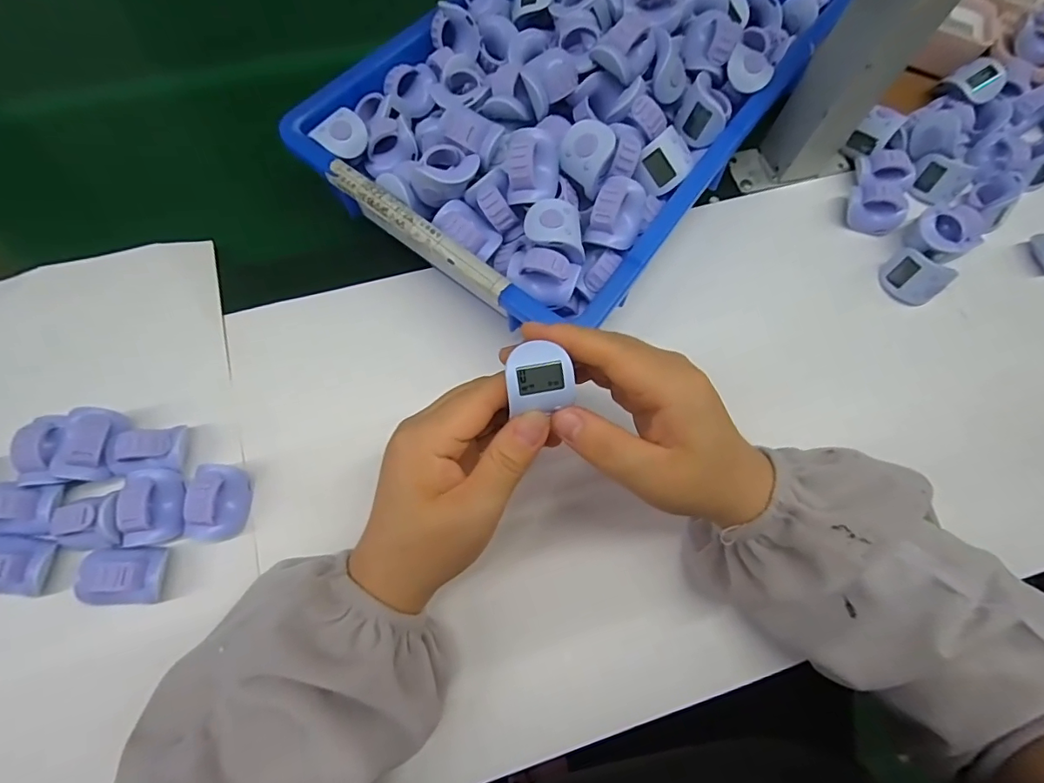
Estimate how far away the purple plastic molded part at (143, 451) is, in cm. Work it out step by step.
Edge pixels: (108, 454), (187, 447)
Real size ~ 4.6 cm
Size in the image = sqrt((187 - 108)**2 + (454 - 447)**2) = 79 px
Focal length ~ 500 px
Distance from the camera = focal length * real size / size in the image = 500 * 4.6 / 79 = 29.1 cm
